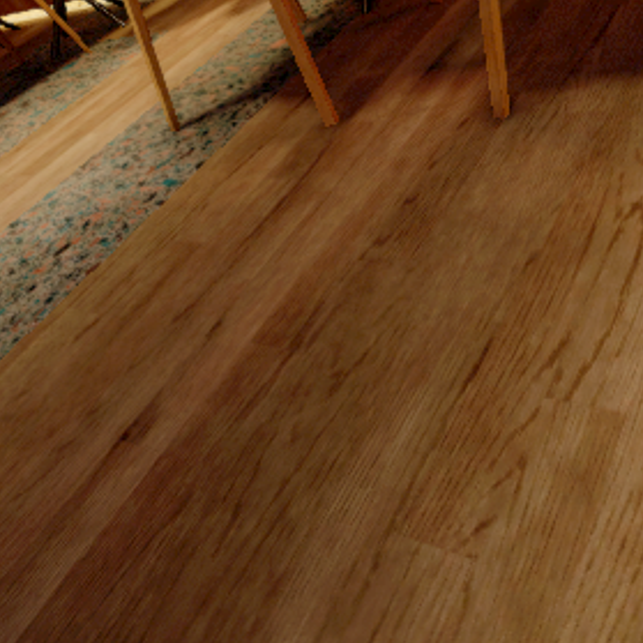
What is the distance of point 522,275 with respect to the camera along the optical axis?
3.33ft

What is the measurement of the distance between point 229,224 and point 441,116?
1.56 ft

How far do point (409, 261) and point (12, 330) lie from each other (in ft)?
2.73

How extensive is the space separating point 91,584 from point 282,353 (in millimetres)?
361

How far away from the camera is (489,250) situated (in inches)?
42.7

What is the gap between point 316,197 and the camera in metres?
1.42

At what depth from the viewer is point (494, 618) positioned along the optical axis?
730mm

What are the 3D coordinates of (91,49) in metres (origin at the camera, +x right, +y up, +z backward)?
(-0.92, 1.12, -3.03)

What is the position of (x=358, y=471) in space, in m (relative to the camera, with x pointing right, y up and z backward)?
(0.05, -0.17, -0.92)

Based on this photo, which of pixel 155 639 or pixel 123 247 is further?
pixel 123 247

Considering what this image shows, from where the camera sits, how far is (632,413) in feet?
2.60

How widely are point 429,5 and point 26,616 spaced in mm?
1609

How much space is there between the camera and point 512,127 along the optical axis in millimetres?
1286

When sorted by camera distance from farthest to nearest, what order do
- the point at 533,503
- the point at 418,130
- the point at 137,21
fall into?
1. the point at 137,21
2. the point at 418,130
3. the point at 533,503

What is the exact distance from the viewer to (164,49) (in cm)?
260

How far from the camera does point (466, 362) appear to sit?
0.96 meters

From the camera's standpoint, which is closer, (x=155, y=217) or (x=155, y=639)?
(x=155, y=639)

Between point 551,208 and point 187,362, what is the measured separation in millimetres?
616

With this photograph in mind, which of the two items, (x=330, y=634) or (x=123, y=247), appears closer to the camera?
(x=330, y=634)

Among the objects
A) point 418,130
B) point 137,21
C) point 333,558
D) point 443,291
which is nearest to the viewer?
point 333,558

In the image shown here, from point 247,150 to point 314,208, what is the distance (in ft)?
1.28

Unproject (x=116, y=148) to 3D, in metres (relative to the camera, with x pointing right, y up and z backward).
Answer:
(-0.54, 0.49, -2.06)

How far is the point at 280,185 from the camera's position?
1515 millimetres
